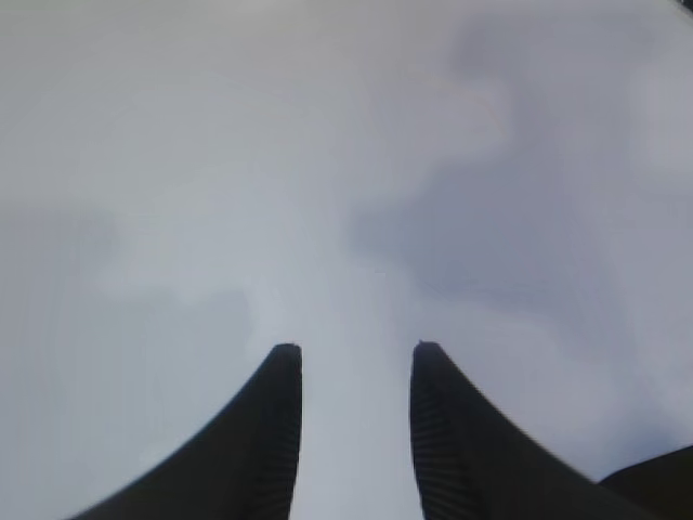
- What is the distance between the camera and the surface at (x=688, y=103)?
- ~25.8 centimeters
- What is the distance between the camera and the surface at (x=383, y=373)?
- ~24.7 centimeters
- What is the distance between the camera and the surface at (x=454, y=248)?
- ~25.4 centimeters
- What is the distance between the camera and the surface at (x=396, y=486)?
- ~23.8 centimeters
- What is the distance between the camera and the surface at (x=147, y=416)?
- ~25.2 centimeters
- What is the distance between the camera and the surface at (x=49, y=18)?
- ~29.2 centimeters
